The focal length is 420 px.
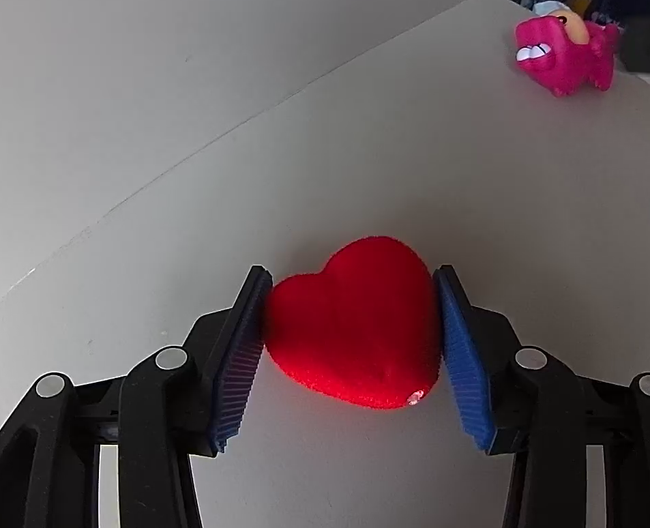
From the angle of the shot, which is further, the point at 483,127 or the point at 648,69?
the point at 483,127

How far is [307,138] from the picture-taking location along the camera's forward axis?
165mm

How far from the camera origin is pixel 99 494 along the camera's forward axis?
0.104 m

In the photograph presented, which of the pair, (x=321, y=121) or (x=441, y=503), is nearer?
(x=441, y=503)

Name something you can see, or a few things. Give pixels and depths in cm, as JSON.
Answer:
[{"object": "pink toy dinosaur", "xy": [567, 54], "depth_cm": 15.3}, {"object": "white table", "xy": [488, 173], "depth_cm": 15.7}, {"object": "red heart-shaped sponge", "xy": [355, 323], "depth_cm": 10.1}]

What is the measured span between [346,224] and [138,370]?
0.092 m

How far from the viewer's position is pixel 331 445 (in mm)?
115

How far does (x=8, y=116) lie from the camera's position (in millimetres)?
93

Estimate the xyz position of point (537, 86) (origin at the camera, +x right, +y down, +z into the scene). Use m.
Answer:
(0.109, -0.087, 0.181)

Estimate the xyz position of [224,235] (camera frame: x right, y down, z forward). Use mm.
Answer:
(-35, -9, 145)

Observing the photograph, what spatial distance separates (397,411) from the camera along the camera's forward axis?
11.9 centimetres

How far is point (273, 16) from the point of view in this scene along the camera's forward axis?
13.7 centimetres

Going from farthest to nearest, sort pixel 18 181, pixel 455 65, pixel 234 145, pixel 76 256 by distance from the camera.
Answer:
1. pixel 455 65
2. pixel 234 145
3. pixel 76 256
4. pixel 18 181

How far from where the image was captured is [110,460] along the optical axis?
0.361ft

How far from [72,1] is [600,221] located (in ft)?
0.660

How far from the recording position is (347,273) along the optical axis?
0.108 metres

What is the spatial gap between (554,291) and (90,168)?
0.553 feet

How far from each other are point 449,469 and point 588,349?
63 millimetres
